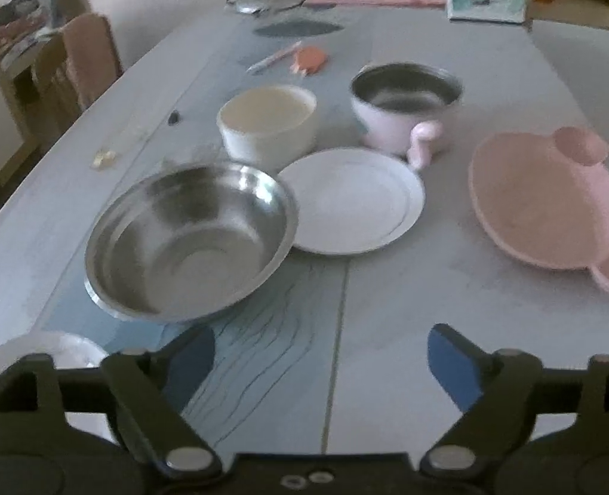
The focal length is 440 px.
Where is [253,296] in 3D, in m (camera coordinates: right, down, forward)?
(-0.044, 0.042, 0.377)

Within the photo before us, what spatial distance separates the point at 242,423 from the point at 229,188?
224mm

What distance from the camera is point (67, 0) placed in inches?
91.33

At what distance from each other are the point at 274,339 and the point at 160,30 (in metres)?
1.281

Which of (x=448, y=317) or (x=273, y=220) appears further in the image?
(x=273, y=220)

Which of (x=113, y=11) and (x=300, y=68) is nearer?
(x=300, y=68)

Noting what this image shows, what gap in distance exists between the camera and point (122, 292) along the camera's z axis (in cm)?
36.1

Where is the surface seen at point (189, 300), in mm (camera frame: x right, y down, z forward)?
(-101, 47, 381)

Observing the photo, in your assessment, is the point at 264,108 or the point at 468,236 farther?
the point at 264,108

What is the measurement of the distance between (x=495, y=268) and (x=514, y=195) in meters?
0.098

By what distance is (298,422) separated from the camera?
0.296 metres

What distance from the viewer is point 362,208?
43.3 cm

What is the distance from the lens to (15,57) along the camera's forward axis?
2729 millimetres

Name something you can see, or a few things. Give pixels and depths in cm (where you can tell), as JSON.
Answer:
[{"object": "pen", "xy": [271, 58], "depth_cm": 70.2}, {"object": "grey-blue table", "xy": [397, 328], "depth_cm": 33.7}, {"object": "white plate", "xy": [353, 209], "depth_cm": 43.5}, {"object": "pink pot", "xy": [404, 104]}, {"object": "steel bowl", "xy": [191, 241], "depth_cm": 42.9}, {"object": "pink mouse-shaped plate", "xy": [553, 209], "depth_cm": 39.5}]

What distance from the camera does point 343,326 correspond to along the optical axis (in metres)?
0.346

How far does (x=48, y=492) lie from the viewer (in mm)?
45

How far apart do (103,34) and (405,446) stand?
1.405 m

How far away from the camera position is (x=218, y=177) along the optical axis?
0.428 meters
